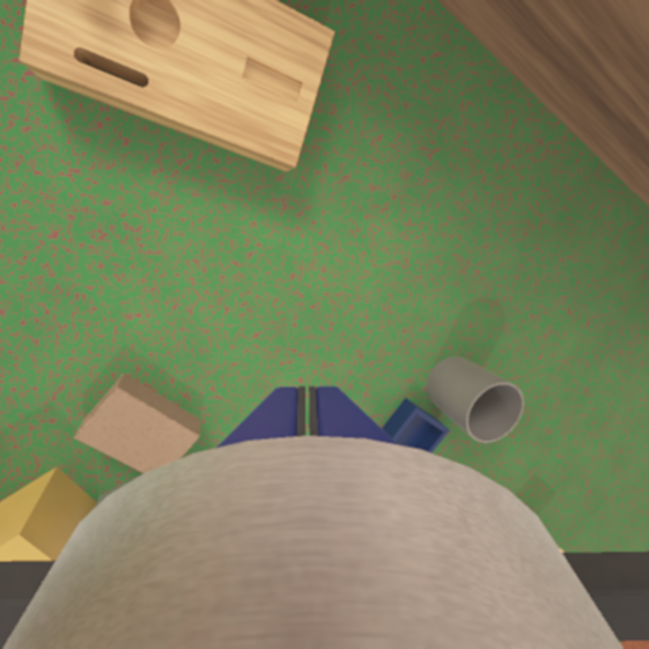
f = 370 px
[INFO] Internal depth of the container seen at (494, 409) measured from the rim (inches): 2.4
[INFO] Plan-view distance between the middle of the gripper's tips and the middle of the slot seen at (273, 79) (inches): 5.1
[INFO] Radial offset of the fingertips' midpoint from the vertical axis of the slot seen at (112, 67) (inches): 5.6
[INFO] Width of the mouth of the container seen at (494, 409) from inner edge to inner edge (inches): 2.2
